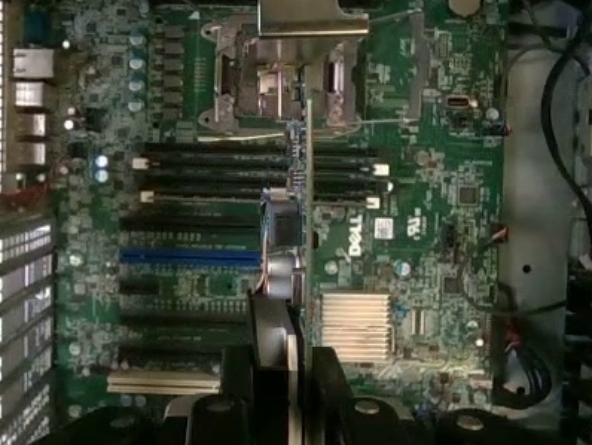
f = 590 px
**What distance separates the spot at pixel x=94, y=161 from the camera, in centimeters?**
35.8 cm

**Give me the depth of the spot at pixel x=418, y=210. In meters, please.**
0.380 m

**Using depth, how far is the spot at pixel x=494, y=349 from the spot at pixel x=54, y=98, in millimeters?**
321 mm

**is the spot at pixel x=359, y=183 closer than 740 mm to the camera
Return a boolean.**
true

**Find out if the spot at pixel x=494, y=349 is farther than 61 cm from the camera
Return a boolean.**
false

